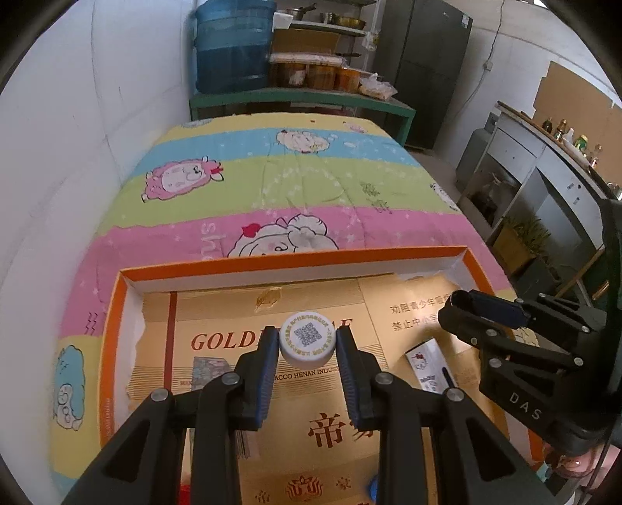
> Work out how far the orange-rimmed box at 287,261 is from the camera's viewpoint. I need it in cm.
Its depth is about 16.6cm.
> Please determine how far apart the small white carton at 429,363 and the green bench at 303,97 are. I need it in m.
Looks like 0.810m.
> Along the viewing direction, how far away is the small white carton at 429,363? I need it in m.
Approximately 0.129m.
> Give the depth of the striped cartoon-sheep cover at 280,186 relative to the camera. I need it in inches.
10.5in from the camera.
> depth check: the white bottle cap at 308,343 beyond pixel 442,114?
Nope.
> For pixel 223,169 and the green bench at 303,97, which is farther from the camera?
The green bench at 303,97 is further.
